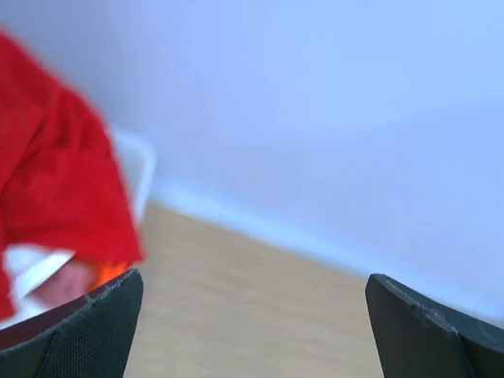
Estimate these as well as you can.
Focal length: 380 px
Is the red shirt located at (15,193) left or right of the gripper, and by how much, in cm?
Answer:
Left: 19.1 cm
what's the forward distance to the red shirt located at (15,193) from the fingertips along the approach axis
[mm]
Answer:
130 mm
